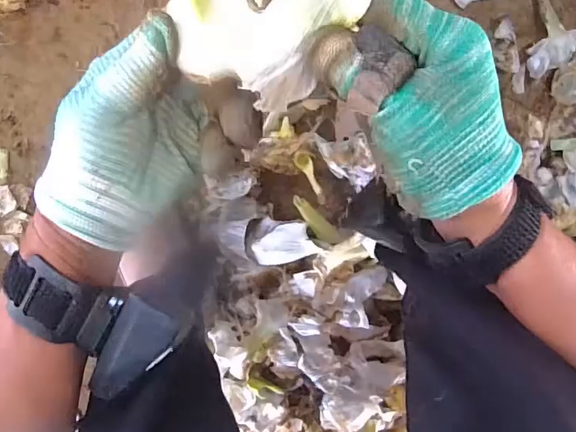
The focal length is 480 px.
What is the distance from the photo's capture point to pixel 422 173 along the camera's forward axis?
0.570 ft

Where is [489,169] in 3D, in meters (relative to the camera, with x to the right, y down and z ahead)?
(0.078, -0.017, 0.172)

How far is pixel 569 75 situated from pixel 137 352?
434mm

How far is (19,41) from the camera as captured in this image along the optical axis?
1.140 feet

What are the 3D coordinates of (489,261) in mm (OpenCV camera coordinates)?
(89, 22, 198)

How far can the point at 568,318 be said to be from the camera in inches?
7.96

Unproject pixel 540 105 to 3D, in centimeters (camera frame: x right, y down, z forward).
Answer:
(24.8, -10.4, 41.1)

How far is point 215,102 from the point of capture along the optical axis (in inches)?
8.09

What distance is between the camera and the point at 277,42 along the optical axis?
0.179 meters

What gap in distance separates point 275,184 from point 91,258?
0.229 meters

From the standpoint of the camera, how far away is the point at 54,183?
0.201m

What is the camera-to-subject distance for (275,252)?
40.4cm

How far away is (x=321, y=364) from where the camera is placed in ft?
1.349

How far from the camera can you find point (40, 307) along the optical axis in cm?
20.3
